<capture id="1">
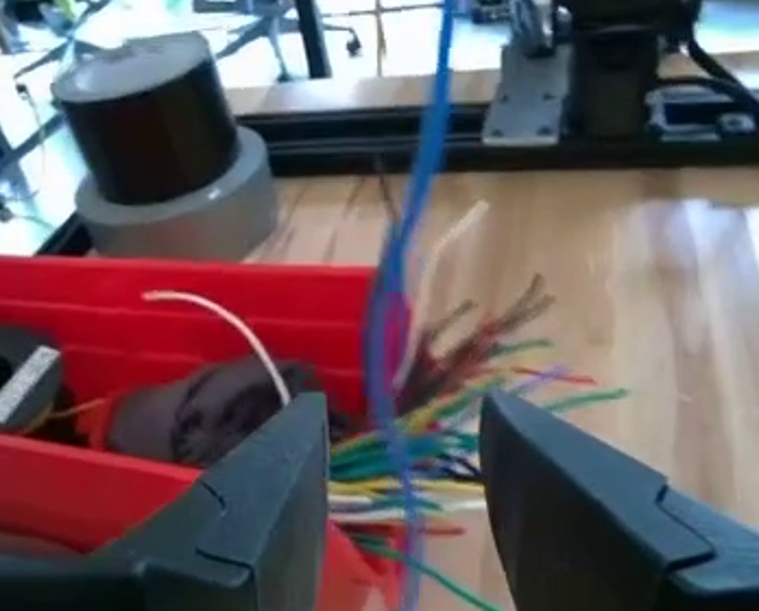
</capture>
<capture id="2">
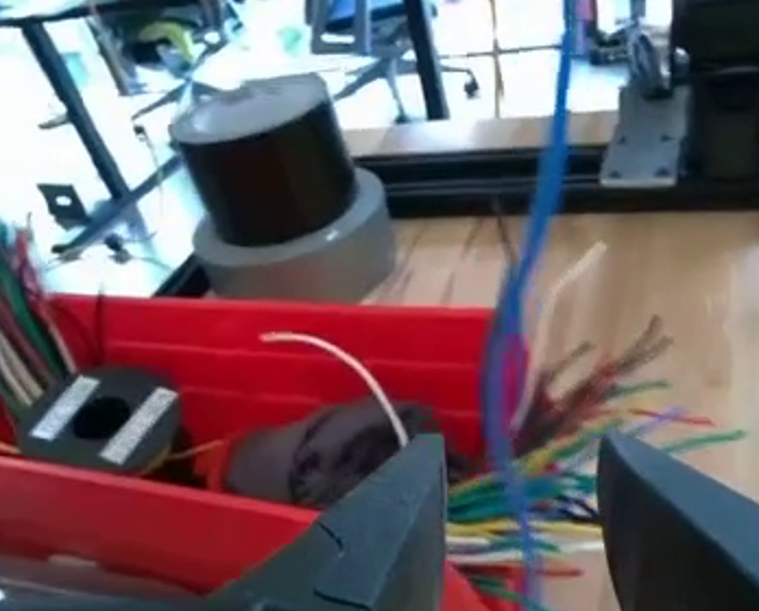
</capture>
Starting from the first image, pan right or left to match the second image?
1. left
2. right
1.

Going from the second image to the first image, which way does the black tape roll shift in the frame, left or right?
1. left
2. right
1.

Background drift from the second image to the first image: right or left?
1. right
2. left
2.

